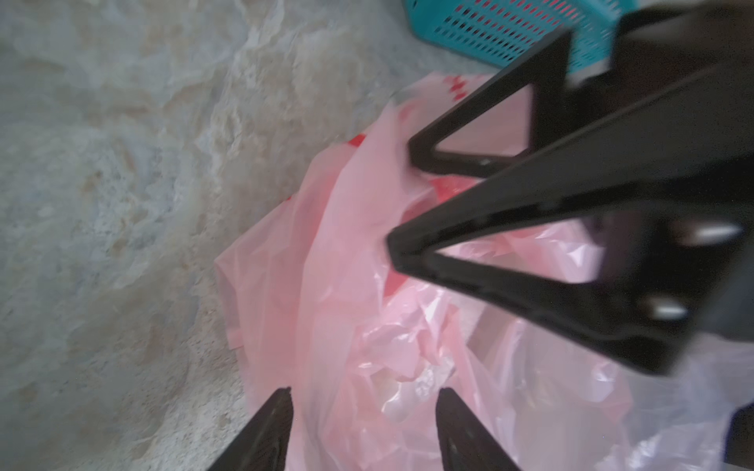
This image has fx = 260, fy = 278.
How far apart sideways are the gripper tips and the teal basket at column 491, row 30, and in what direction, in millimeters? Something like 128 mm right.
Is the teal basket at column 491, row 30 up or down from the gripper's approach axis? Shift up.
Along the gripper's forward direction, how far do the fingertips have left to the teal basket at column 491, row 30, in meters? About 0.274 m, forward only.
